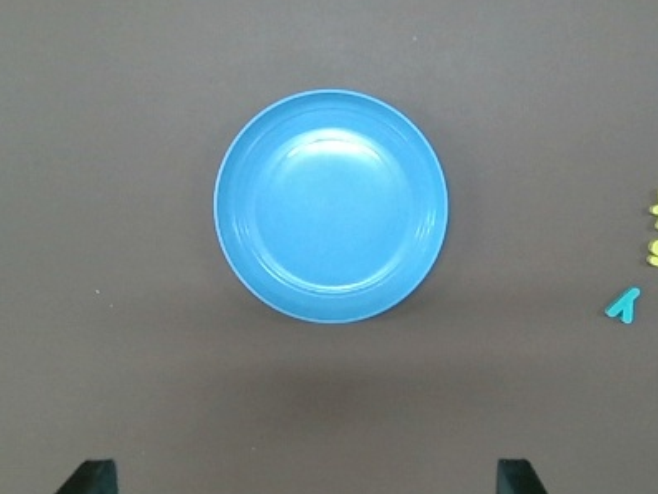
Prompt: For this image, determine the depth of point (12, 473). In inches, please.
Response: approx. 24.1 inches

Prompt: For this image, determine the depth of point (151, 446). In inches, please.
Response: approx. 23.7 inches

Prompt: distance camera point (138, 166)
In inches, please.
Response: approx. 22.4 inches

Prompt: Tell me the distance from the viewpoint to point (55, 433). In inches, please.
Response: approx. 23.8 inches

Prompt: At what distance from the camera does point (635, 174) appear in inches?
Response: approx. 21.5 inches

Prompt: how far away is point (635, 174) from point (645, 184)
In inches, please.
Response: approx. 0.5 inches

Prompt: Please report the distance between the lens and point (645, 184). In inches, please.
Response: approx. 21.5 inches

